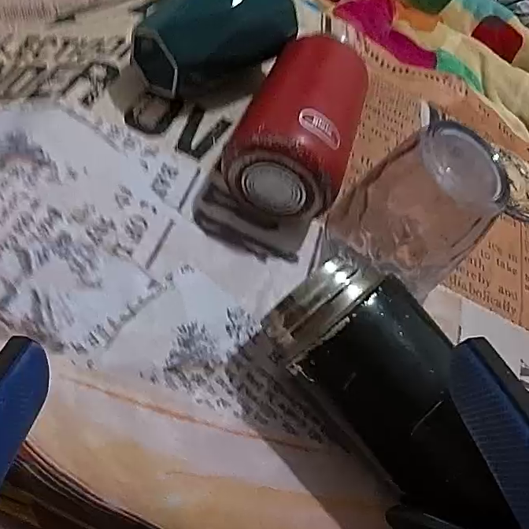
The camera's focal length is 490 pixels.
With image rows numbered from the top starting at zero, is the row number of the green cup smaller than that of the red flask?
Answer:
yes
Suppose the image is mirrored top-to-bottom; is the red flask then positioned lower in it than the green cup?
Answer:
no
